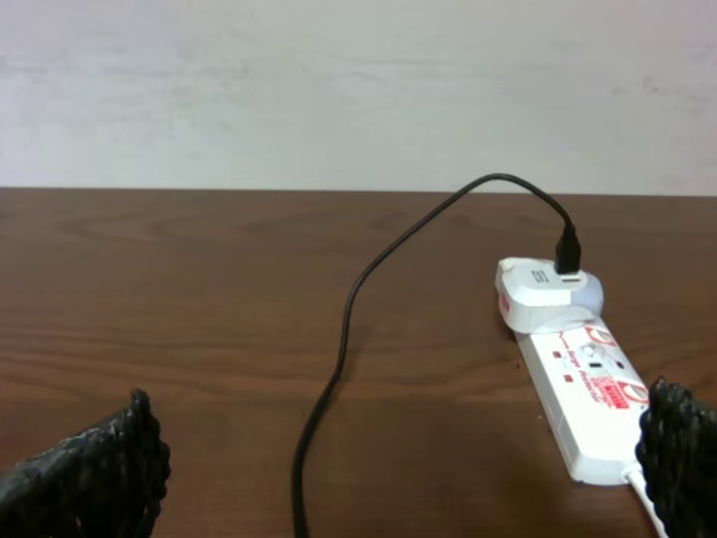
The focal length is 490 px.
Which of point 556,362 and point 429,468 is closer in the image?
point 429,468

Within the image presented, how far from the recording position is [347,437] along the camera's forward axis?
30.0 cm

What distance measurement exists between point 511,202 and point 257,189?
32.2cm

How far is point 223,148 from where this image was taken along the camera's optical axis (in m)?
0.601

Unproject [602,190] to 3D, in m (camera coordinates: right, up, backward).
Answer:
(0.317, 0.102, -0.605)

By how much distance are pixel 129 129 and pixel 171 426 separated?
0.415 metres

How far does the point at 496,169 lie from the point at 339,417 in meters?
0.405

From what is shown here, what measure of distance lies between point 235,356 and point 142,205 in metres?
0.315

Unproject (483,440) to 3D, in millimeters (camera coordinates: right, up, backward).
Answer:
(77, -105, -293)

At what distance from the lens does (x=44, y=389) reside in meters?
0.343

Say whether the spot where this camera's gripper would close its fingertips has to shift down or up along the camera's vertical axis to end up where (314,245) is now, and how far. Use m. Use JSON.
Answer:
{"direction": "up", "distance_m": 0.058}

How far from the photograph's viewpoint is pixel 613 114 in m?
0.555

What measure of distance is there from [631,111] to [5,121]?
2.430 ft

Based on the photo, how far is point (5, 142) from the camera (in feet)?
1.998

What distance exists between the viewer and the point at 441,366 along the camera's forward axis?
0.350 metres

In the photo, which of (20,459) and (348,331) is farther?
(348,331)

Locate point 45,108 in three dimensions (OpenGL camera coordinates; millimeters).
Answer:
(-362, 187, -584)

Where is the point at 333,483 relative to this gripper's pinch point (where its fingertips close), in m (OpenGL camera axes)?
(-0.020, -0.086, -0.179)

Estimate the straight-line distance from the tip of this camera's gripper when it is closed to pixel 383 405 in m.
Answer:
0.234

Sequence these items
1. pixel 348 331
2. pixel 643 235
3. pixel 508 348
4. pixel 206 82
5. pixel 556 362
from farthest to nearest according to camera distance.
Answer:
pixel 206 82, pixel 643 235, pixel 348 331, pixel 508 348, pixel 556 362

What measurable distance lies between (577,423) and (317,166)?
1.438 feet

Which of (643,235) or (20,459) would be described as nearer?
(20,459)

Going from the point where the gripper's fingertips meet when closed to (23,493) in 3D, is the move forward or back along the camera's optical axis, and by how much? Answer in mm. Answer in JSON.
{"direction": "back", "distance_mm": 26}

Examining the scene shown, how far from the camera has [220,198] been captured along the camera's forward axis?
0.610m

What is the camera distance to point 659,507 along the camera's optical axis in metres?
0.082

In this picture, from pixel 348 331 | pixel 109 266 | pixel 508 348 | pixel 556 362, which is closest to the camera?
pixel 556 362

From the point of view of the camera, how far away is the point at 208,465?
28.6cm
